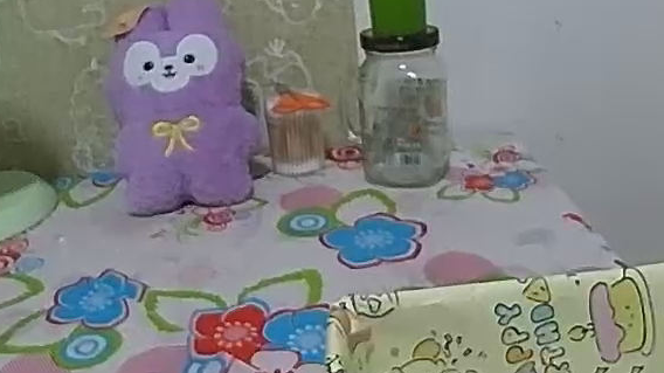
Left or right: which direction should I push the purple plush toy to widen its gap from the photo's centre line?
Left
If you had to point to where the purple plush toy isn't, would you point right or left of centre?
Right
